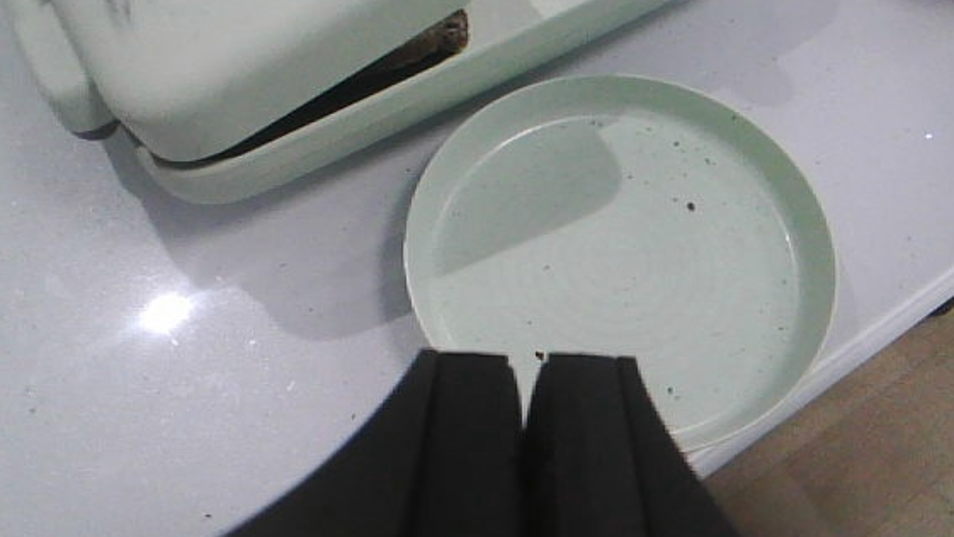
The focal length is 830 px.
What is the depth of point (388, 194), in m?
0.390
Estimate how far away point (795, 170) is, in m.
0.380
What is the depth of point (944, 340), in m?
1.153
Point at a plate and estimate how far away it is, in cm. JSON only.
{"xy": [613, 214], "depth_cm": 38.3}
